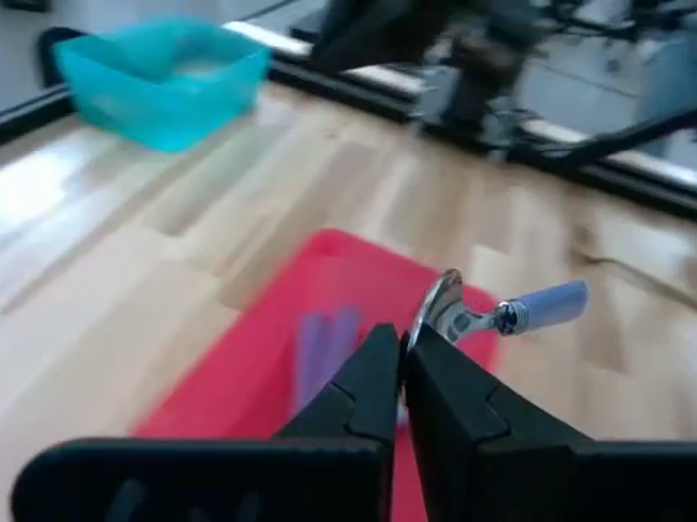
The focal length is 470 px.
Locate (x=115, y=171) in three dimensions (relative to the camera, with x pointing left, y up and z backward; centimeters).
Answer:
(20.1, 7.7, -41.1)

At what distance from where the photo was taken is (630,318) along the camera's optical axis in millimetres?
399

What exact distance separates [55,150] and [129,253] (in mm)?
154

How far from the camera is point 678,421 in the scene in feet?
1.054

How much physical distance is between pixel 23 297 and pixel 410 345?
0.295 meters

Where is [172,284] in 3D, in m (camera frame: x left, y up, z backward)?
(0.121, -0.017, -0.327)

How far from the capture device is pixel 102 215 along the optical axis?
1.203ft

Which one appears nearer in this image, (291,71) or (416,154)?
(416,154)

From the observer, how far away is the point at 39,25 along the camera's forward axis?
9.357 feet

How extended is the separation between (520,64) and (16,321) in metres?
0.524

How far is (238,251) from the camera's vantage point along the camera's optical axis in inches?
14.42

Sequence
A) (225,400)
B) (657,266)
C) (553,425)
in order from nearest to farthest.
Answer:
(553,425) < (225,400) < (657,266)

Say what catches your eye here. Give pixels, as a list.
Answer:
- lilac handle [546,306]

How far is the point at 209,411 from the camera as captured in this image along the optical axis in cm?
23.7

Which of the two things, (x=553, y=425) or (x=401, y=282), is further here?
(x=401, y=282)

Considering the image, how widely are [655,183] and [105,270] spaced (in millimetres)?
626

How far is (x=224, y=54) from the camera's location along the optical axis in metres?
0.567

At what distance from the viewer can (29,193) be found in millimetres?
368
